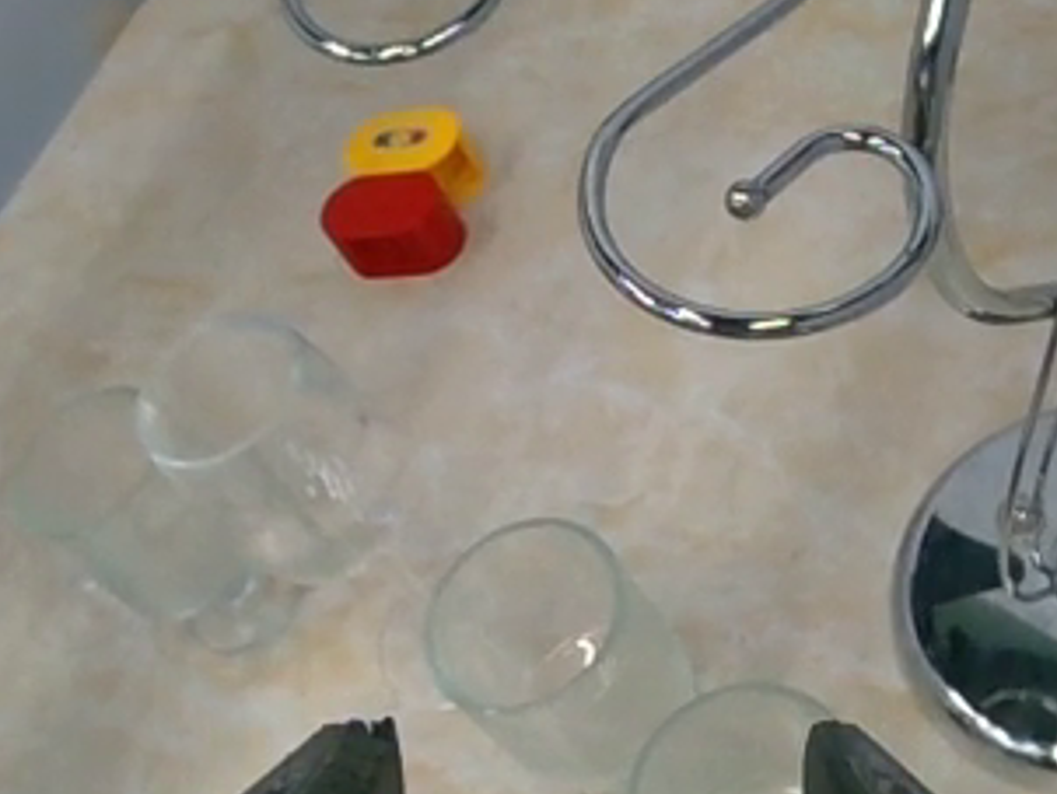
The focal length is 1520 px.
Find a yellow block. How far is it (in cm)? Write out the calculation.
Pixel: (407, 138)
Edges: (360, 128), (480, 167)
Size in pixels = √((480 - 360)² + (167 - 128)²) = 126 px
True size ≈ 6.4 cm
Distance = focal length × true size / size in pixels = 1520 × 6.4 / 126 = 77.2 cm
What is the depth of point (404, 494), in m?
0.658
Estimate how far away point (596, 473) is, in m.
0.628
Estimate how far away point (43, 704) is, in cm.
67.0
